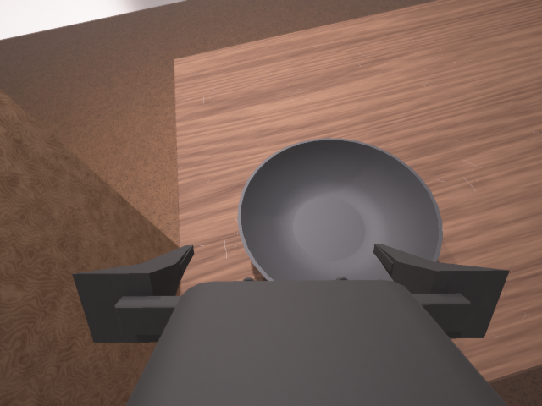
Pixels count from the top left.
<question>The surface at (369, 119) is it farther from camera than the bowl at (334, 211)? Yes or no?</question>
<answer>yes</answer>
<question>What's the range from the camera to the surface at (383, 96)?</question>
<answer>36.0 cm</answer>
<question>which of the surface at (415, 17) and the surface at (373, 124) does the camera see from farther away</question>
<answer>the surface at (415, 17)</answer>
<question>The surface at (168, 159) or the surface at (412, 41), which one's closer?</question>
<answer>the surface at (412, 41)</answer>
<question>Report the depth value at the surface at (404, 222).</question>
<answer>22.2 cm</answer>
